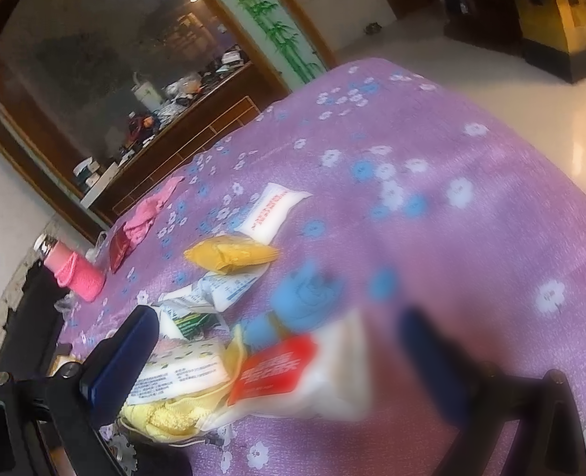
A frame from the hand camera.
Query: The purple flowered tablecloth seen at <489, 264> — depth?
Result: 14.8cm
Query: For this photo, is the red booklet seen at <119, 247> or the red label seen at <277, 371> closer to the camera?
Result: the red label
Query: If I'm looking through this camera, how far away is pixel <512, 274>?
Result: 13.3cm
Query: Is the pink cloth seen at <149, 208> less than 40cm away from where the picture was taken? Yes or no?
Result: no
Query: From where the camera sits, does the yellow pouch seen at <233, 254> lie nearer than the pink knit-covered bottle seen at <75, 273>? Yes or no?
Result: yes
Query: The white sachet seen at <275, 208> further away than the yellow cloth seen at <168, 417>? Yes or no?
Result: yes
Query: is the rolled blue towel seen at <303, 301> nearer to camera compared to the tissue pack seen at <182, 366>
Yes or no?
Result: no
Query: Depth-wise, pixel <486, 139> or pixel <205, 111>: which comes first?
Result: pixel <486, 139>
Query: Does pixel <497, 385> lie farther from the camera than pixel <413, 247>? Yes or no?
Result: no
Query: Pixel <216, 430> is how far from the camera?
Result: 17.8cm
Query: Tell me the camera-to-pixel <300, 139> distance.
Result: 42.1cm
